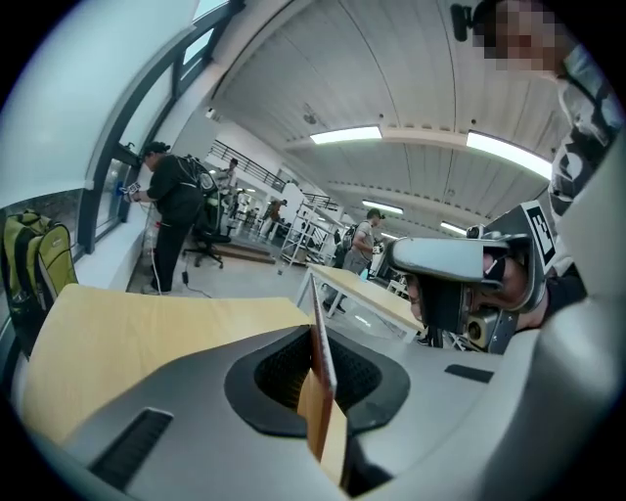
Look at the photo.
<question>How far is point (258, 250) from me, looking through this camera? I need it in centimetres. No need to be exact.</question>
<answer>Maybe 337 cm.</answer>
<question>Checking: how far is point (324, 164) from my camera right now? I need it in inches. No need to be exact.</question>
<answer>137 in, roughly.</answer>
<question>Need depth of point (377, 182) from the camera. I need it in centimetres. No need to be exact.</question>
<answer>Around 323 cm.</answer>
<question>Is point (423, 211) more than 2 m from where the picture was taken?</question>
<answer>yep</answer>
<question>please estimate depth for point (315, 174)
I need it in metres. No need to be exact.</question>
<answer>Looks like 4.12 m.</answer>
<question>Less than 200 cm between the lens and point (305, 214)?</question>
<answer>nope</answer>
